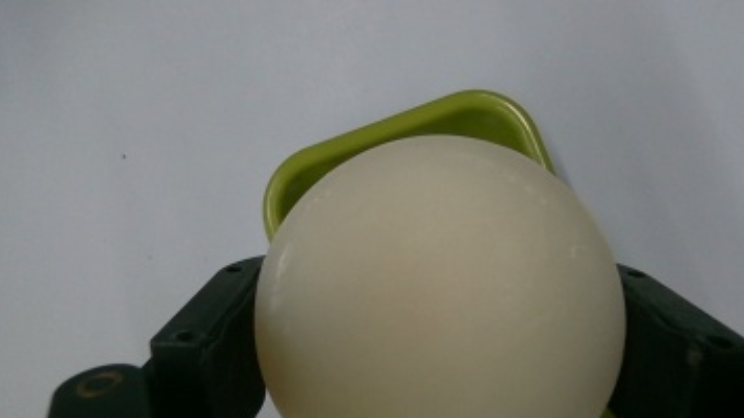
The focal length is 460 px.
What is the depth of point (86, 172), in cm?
19.7
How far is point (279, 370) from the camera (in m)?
0.079
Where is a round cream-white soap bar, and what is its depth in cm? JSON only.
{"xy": [442, 316], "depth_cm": 7.3}
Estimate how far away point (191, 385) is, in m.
0.066
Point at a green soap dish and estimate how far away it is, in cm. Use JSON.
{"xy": [475, 113], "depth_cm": 14.6}
